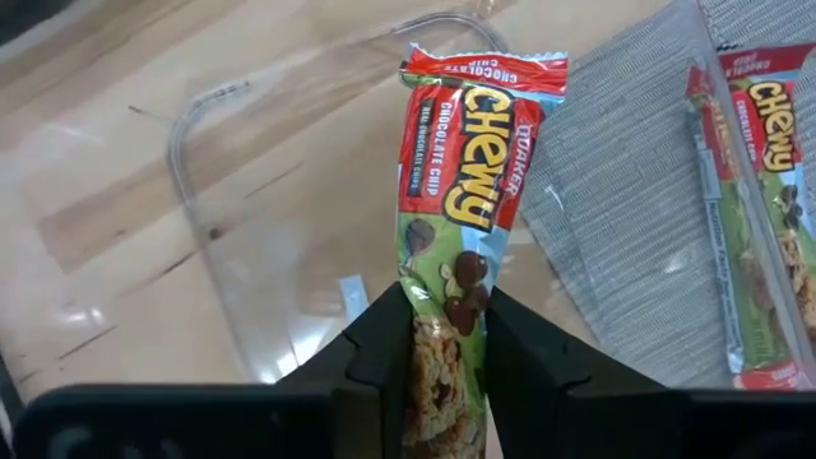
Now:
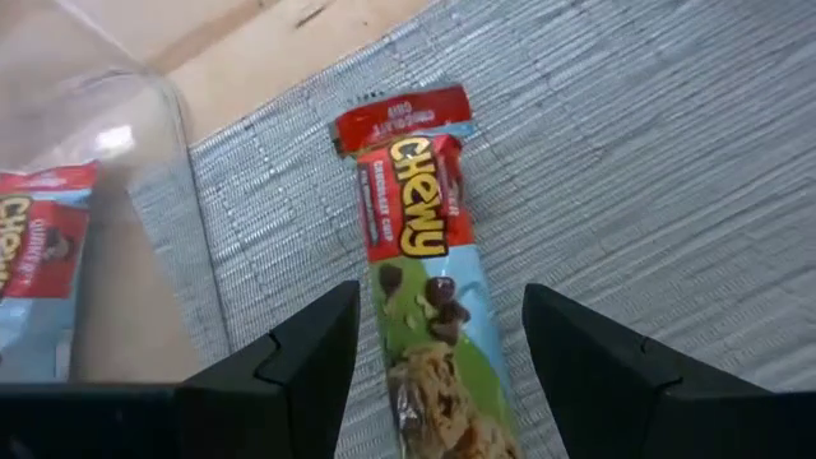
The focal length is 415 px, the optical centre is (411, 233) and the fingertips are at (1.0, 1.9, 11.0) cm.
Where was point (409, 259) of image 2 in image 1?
[770, 173]
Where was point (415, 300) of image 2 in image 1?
[773, 201]
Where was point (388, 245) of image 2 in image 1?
[753, 163]
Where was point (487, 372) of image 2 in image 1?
out of view
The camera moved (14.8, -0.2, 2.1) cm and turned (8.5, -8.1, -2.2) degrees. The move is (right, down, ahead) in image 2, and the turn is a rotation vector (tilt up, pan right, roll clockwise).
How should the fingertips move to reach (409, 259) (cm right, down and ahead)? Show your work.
In image 1: (770, 173)
Lens distortion: small
Corrected for the turn = (770, 173) rotated by (-8.5, 8.1, 2.2) degrees = (885, 248)
Shift in x = 885 - 409 = 476 px
Pixels from centre = 885 - 411 = 474 px
Depth = (focal length * move right - pixels from centre * move ahead) / shift = (415 * 14.8 - 474 * 2.1) / 476 = (6142 - 995.4) / 476 = 5146.6 / 476 = 10.8 cm
Right of the camera = (x - centre x) * depth / focal length = (409 - 411) * 10.8 / 415 = -0.1 cm
Down from the camera = (y - centre y) * depth / focal length = (259 - 233) * 10.8 / 415 = 0.7 cm
From the fingertips = (right, down, depth) - fingertips = (-0.1, 0.7, 10.8) - (1.0, 1.9, 11.0) = (-1.1, -1.2, -0.2) cm
If I closed now, would that point be between the fingertips? maybe
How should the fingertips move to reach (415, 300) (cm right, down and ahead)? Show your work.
In image 1: (773, 201)
Lens distortion: small
Corrected for the turn = (773, 201) rotated by (-8.5, 8.1, 2.2) degrees = (893, 280)
Shift in x = 893 - 415 = 478 px
Pixels from centre = 893 - 411 = 482 px
Depth = (focal length * move right - pixels from centre * move ahead) / shift = (415 * 14.8 - 482 * 2.1) / 478 = (6142 - 1012.2) / 478 = 5129.8 / 478 = 10.7 cm
Right of the camera = (x - centre x) * depth / focal length = (415 - 411) * 10.7 / 415 = 0.1 cm
Down from the camera = (y - centre y) * depth / focal length = (300 - 233) * 10.7 / 415 = 1.7 cm
From the fingertips = (right, down, depth) - fingertips = (0.1, 1.7, 10.7) - (1.0, 1.9, 11.0) = (-0.9, -0.2, -0.3) cm
If I closed now, would that point be between the fingertips? yes
